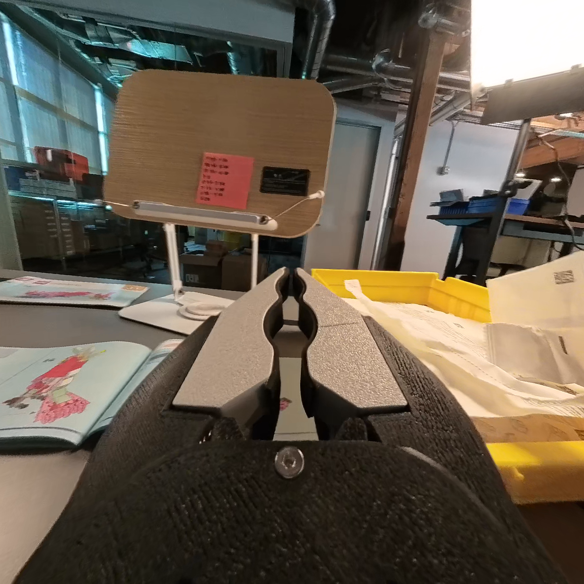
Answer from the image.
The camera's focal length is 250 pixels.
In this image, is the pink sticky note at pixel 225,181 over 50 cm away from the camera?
no
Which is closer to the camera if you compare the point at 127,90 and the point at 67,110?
point at 127,90
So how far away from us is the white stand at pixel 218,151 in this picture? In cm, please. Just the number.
37
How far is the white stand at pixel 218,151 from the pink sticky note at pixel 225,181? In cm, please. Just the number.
5
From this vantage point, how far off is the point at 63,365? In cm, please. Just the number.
24
